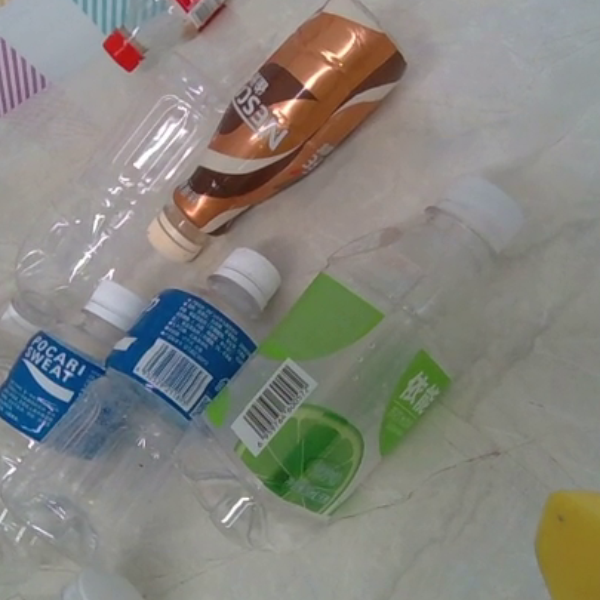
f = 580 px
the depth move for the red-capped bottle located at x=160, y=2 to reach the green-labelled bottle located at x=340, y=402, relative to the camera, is closer
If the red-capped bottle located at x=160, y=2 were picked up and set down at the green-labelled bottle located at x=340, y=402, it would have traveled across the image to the right.
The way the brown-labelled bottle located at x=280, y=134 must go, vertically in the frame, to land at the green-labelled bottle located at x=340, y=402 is down.
